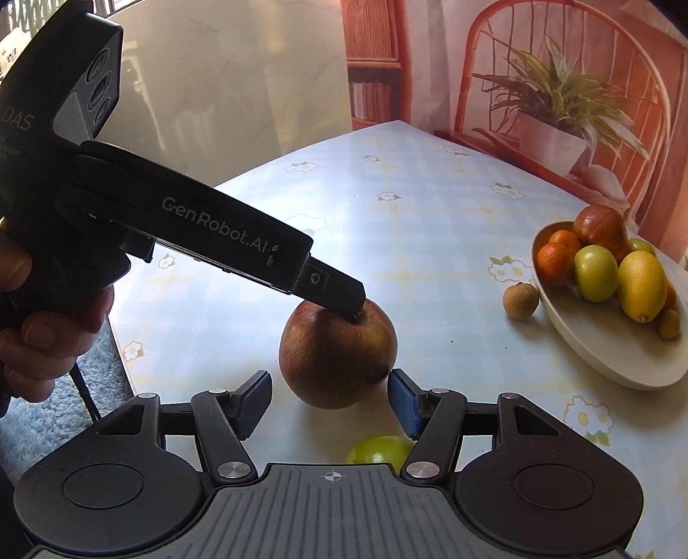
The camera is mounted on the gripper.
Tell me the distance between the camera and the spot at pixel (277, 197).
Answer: About 37.1 centimetres.
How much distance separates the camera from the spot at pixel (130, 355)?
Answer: About 22.8 centimetres.
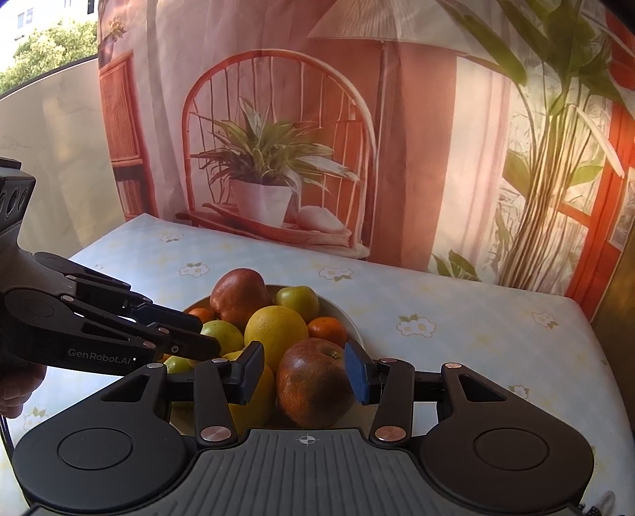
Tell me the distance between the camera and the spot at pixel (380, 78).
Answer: About 35.1 centimetres.
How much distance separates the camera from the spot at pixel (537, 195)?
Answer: About 34.2 centimetres.
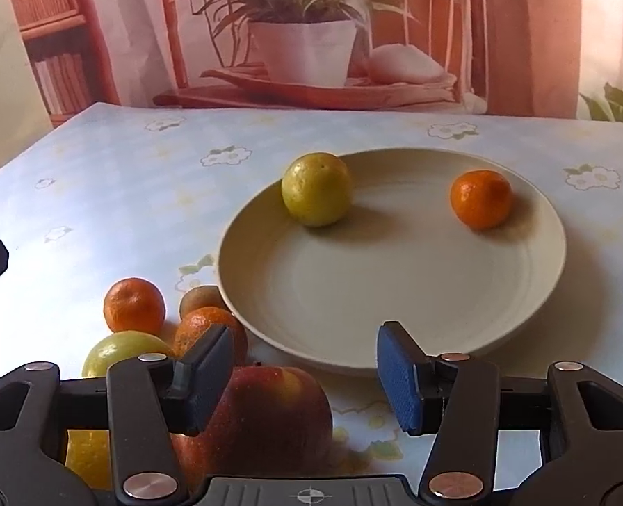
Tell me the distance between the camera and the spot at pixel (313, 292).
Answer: About 29.3 centimetres.
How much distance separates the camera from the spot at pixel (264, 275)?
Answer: About 30.7 centimetres.
